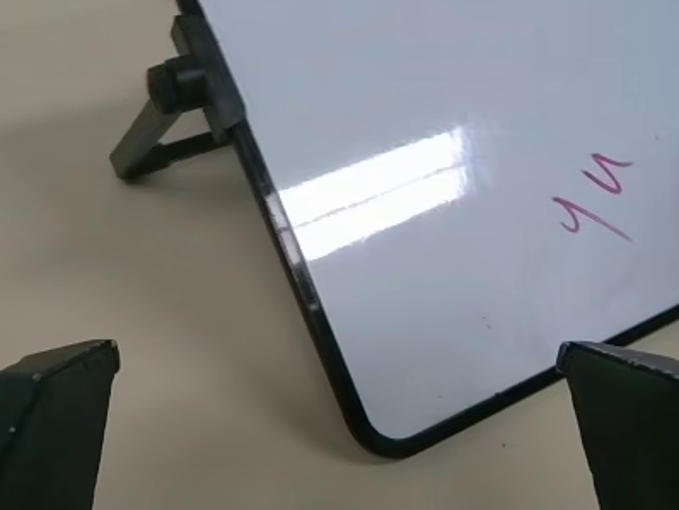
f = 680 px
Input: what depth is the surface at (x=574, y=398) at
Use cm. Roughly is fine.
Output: Around 10 cm.
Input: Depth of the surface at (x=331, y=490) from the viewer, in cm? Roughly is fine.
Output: Around 16 cm.
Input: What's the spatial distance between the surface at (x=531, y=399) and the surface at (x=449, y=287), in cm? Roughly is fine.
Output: Around 4 cm.
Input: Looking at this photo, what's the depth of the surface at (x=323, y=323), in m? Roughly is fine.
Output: Around 0.17 m.
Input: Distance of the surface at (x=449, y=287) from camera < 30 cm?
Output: Yes.
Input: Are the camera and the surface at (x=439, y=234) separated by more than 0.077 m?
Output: Yes.
